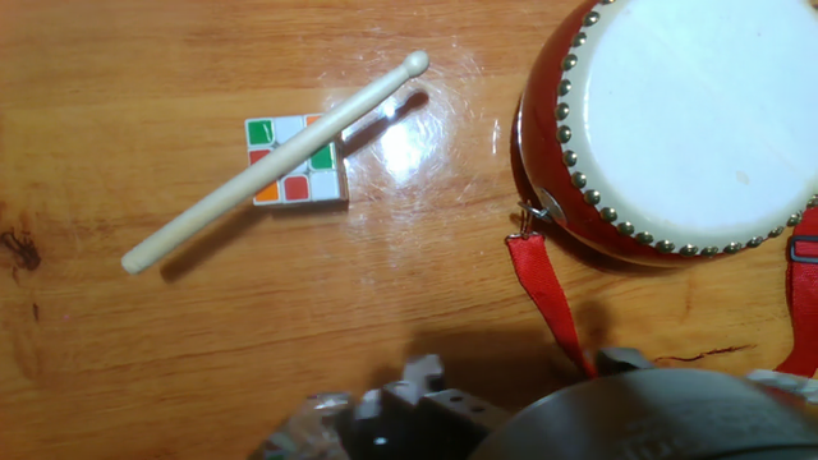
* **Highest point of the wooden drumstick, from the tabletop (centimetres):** 7.5
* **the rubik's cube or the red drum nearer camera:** red drum
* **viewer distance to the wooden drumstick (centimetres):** 35.8
